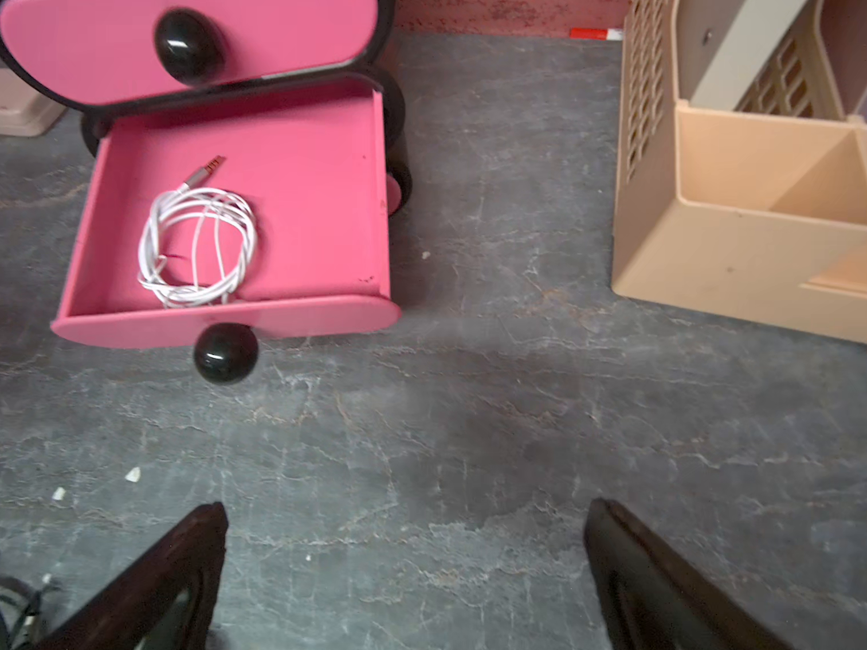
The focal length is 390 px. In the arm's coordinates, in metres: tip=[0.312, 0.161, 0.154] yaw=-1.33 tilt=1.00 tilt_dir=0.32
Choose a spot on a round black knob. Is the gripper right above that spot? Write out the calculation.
Round black knob: at (187, 37)
Going straight down, the gripper lands at: (431, 540)
Offset right in the picture ≈ -0.093 m
Offset up in the picture ≈ 0.177 m
Picture right, in the arm's axes = (cos(yaw), sin(yaw)) = (cos(-1.33), sin(-1.33)) = (0.238, -0.971)
Picture up, in the arm's axes = (-sin(yaw), cos(yaw)) = (0.971, 0.238)
Move = offset right * picture right + offset up * picture up = -0.093 * (0.238, -0.971) + 0.177 * (0.971, 0.238) = (0.150, 0.132) m
Goal = tip + move = (0.312, 0.161) + (0.150, 0.132) = (0.462, 0.293) m
Length of the move = sqrt(0.150^2 + 0.132^2) = 0.200 m
Lined up (within 0.02 m)? 0.200 >= 0.02, so no
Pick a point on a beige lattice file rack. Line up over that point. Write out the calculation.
Beige lattice file rack: at (787, 221)
Going straight down, the gripper lands at: (431, 540)
Offset right in the picture ≈ 0.174 m
Offset up in the picture ≈ 0.119 m
Picture right, in the arm's axes = (cos(yaw), sin(yaw)) = (cos(-1.33), sin(-1.33)) = (0.238, -0.971)
Picture up, in the arm's axes = (-sin(yaw), cos(yaw)) = (0.971, 0.238)
Move = offset right * picture right + offset up * picture up = 0.174 * (0.238, -0.971) + 0.119 * (0.971, 0.238) = (0.157, -0.141) m
Goal = tip + move = (0.312, 0.161) + (0.157, -0.141) = (0.469, 0.020) m
Length of the move = sqrt(0.157^2 + (-0.141)^2) = 0.211 m
Lined up before moving (within 0.02 m)? 0.211 >= 0.02, so no
